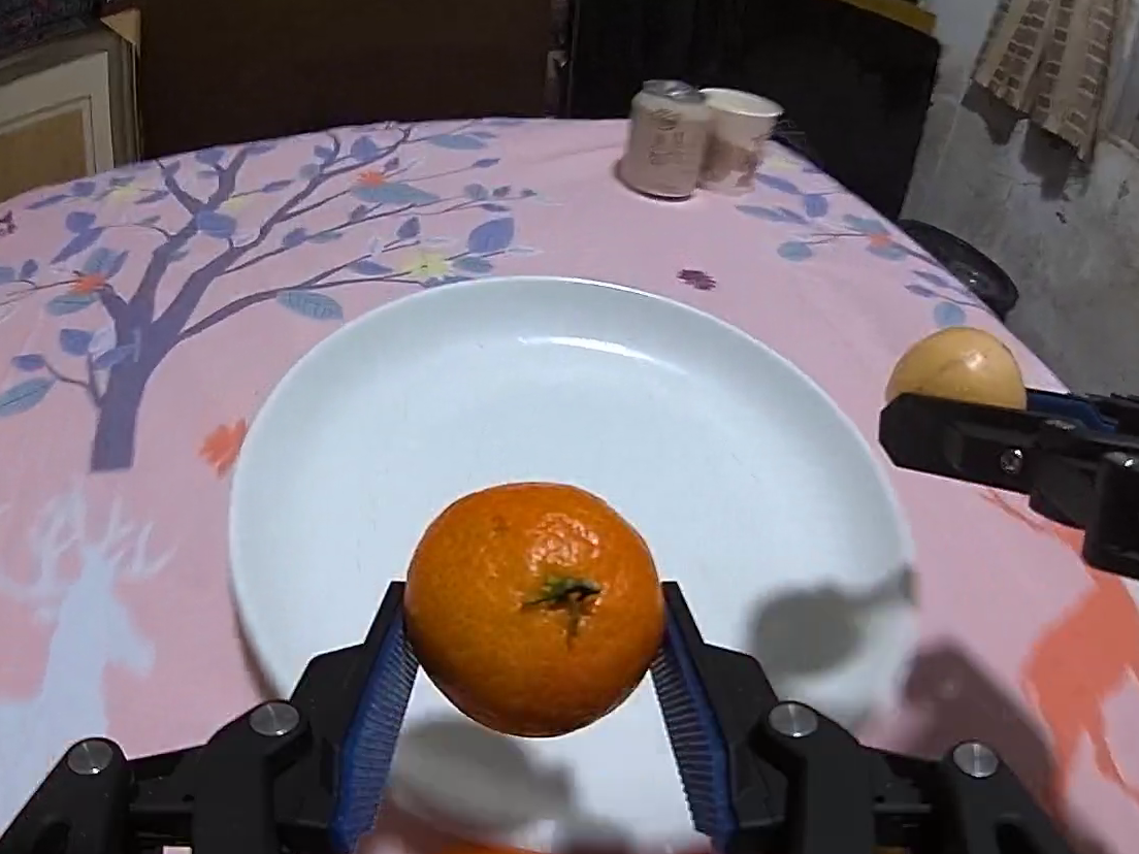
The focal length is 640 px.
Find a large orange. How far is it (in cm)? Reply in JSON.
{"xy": [531, 599], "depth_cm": 9.3}
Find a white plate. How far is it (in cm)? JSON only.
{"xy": [760, 501], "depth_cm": 26.3}
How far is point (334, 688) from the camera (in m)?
0.081
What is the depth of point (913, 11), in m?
1.107
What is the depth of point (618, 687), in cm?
9.6
